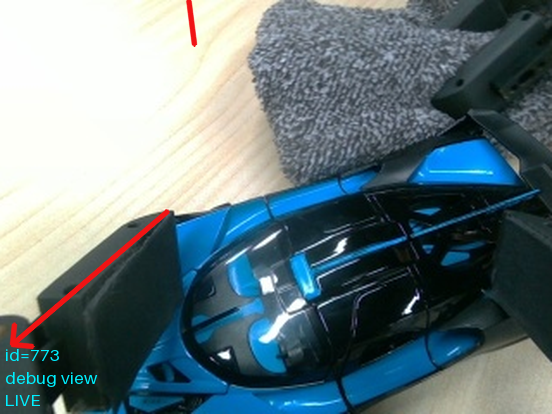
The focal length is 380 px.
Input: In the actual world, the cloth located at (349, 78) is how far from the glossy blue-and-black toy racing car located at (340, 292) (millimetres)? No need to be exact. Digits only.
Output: 69
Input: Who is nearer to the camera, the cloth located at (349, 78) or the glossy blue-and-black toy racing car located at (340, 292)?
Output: glossy blue-and-black toy racing car
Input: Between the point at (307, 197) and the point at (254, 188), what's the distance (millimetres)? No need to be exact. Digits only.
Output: 36
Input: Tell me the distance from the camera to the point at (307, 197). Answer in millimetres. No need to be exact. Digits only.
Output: 113
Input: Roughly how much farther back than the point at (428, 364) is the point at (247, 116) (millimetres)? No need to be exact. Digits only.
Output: 73
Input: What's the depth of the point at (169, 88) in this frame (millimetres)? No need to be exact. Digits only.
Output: 171
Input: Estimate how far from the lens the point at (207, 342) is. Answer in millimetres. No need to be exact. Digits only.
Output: 92
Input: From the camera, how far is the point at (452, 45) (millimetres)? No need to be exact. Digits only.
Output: 124
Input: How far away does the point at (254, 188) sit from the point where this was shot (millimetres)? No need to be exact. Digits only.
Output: 144
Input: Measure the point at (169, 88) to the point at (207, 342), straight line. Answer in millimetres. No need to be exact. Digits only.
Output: 120
